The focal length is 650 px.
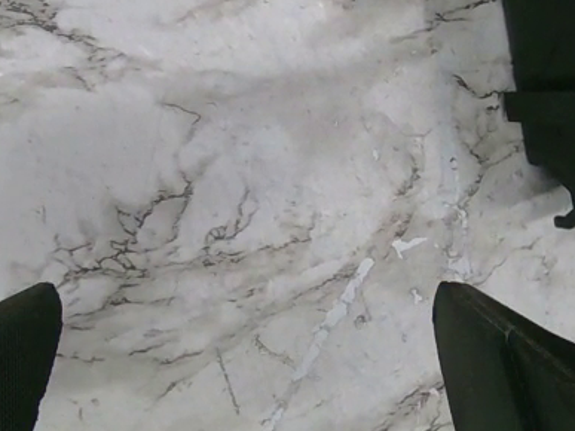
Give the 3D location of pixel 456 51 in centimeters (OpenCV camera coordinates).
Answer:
(7.5, -7.3, 28.5)

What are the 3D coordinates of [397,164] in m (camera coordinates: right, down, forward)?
(0.048, -0.023, 0.284)

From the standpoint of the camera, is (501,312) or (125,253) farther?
(125,253)

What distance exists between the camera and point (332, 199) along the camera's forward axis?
0.904 feet

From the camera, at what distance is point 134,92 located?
9.43 inches

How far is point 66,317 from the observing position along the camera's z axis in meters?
0.244

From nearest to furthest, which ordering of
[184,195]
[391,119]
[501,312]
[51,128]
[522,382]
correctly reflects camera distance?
[522,382], [501,312], [51,128], [184,195], [391,119]

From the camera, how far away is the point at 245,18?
0.250 metres

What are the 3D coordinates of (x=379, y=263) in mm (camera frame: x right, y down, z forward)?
(41, 22, 289)

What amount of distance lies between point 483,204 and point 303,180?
0.093 m

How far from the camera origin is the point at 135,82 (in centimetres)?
23.9

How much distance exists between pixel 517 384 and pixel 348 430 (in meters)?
0.209

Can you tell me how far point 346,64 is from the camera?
268 millimetres

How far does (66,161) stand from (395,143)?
0.138 metres

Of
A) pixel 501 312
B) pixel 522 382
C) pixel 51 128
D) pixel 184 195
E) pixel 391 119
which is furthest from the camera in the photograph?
pixel 391 119

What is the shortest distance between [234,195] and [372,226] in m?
0.065

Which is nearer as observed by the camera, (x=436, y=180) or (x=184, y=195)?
(x=184, y=195)

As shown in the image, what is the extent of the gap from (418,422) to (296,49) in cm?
18.5

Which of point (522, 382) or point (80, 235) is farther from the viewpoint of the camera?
point (80, 235)

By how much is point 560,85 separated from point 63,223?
8.15 inches

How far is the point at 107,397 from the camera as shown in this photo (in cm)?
25.4

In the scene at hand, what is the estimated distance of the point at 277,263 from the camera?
0.271 m

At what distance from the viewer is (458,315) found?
13.3 cm
